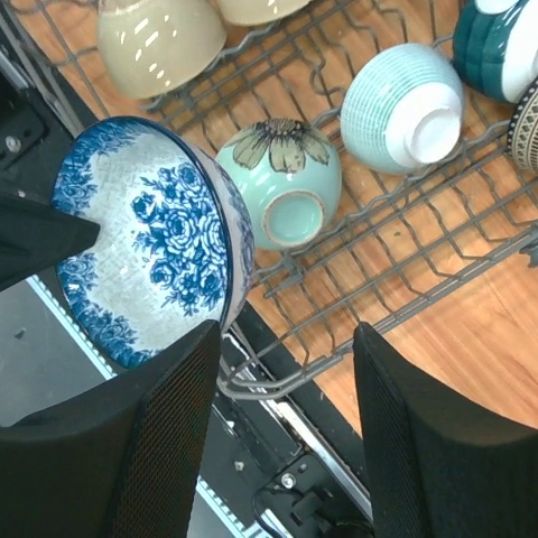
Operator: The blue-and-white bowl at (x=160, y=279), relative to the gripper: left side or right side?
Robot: left
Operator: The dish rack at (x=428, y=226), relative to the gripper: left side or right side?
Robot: right
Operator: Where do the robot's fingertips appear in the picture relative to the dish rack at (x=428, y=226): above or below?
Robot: below
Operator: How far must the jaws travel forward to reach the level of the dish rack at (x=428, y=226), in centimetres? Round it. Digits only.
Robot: 25
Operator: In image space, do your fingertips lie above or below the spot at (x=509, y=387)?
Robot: above
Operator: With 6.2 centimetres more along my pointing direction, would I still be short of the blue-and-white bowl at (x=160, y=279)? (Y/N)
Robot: Y
